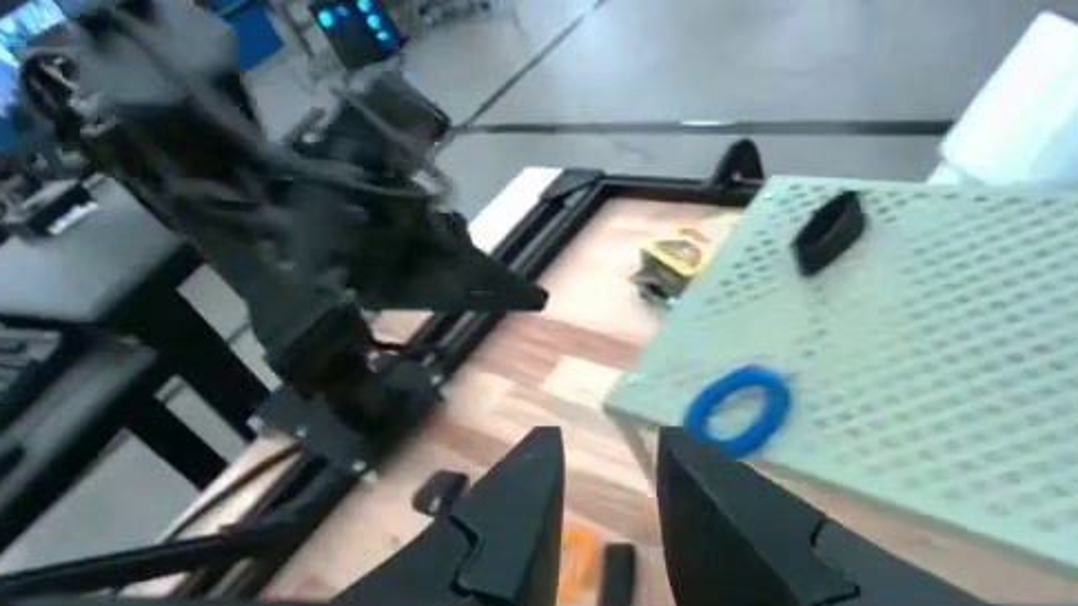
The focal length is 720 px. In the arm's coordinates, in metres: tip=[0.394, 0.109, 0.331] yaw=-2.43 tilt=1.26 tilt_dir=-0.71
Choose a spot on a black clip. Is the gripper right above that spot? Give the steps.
Black clip: at (835, 227)
Going straight down, the gripper lands: below the picture
Gap right in the picture ≈ 0.087 m
Gap up in the picture ≈ 0.287 m
Picture right, in the arm's axes = (cos(yaw), sin(yaw)) = (cos(-2.43), sin(-2.43)) = (-0.757, -0.653)
Picture up, in the arm's axes = (-sin(yaw), cos(yaw)) = (0.653, -0.757)
Move = gap right * picture right + gap up * picture up = 0.087 * (-0.757, -0.653) + 0.287 * (0.653, -0.757) = (0.122, -0.274) m
New position = tip + move = (0.394, 0.109) + (0.122, -0.274) = (0.516, -0.165) m
Distance to move = sqrt(0.122^2 + (-0.274)^2) = 0.300 m
Lined up (within 0.02 m)? 0.300 >= 0.02, so no
